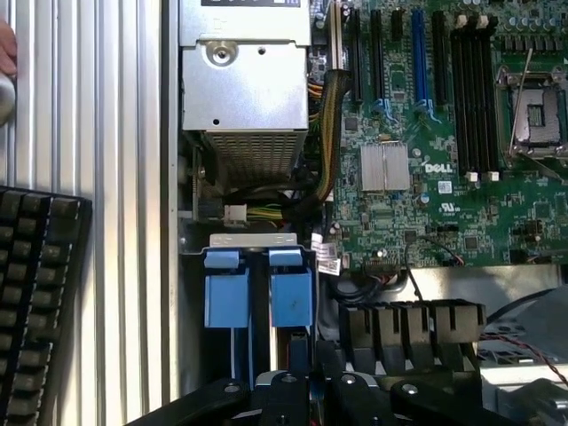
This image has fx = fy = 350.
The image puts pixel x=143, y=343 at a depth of 0.324 meters.
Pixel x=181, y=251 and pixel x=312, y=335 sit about 0.081 meters from each other.
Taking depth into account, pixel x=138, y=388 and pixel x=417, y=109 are 0.365 meters apart.
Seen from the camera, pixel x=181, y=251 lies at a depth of 0.165 meters.
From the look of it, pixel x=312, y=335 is 0.184 meters from the camera.
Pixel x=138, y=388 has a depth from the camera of 0.321 meters.
